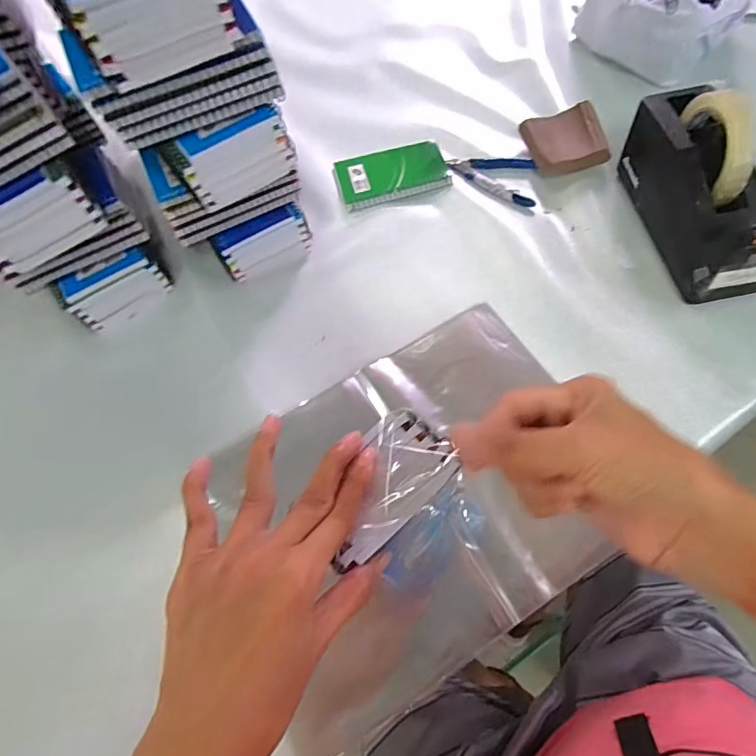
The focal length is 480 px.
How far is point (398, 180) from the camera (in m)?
0.56
